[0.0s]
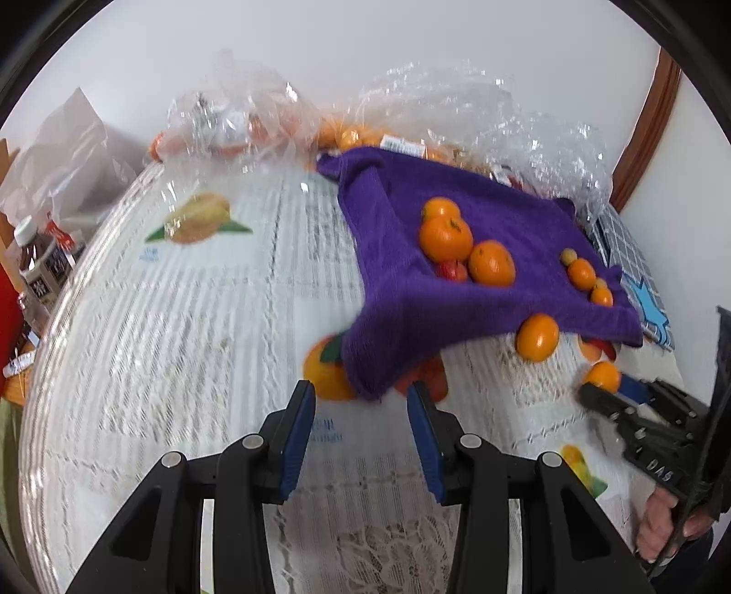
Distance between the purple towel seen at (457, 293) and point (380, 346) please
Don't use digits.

Five centimetres.

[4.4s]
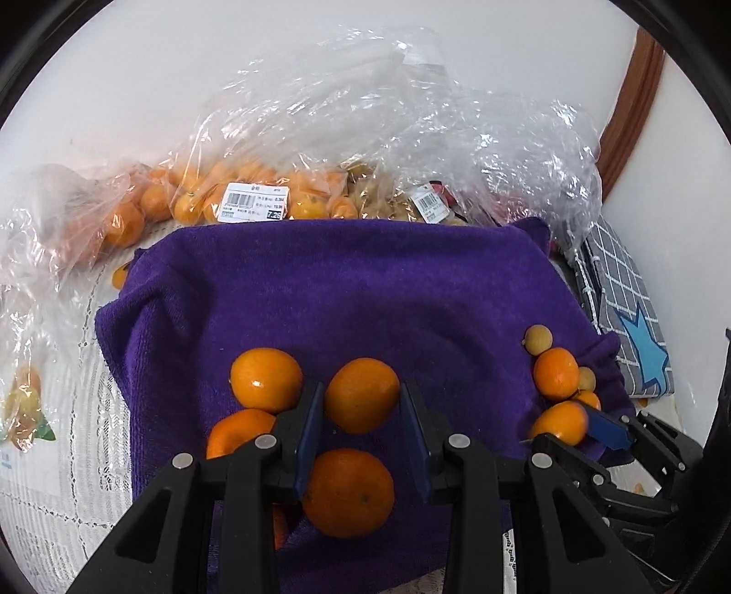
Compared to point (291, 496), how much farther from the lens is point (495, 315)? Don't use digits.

Fifteen centimetres.

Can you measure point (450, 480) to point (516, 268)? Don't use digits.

Twenty-four centimetres.

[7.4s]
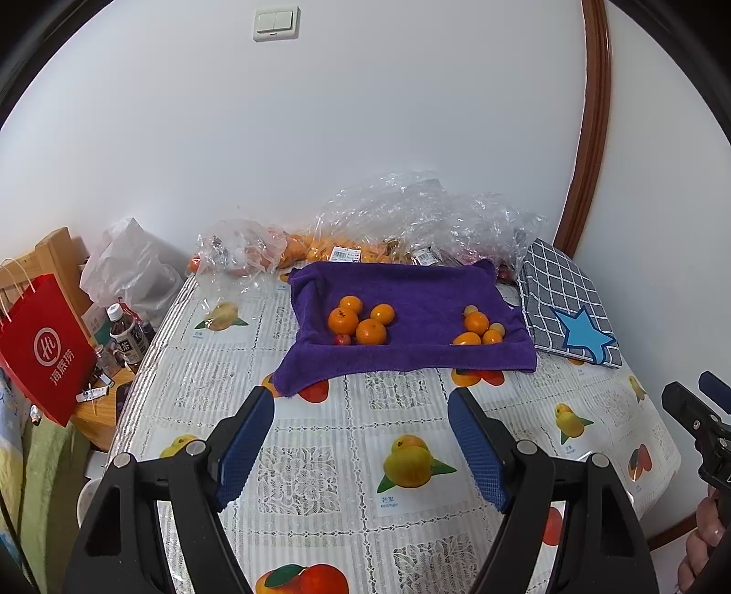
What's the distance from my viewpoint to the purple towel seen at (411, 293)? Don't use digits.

Fifty centimetres.

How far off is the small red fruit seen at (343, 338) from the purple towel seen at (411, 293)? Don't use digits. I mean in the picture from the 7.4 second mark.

Nineteen centimetres.

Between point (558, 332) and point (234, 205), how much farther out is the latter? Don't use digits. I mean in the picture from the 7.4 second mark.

Fourteen centimetres.

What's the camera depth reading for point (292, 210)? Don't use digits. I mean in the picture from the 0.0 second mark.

Twenty-two centimetres.

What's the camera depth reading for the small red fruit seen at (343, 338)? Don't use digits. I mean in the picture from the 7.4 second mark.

Thirty-seven centimetres.

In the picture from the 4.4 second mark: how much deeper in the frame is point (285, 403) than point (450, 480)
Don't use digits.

Five centimetres.

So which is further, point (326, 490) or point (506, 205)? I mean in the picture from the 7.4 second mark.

Point (506, 205).

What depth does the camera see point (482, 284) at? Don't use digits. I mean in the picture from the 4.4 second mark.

Twenty-four centimetres.

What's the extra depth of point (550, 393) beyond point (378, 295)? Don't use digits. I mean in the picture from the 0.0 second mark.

Three centimetres.

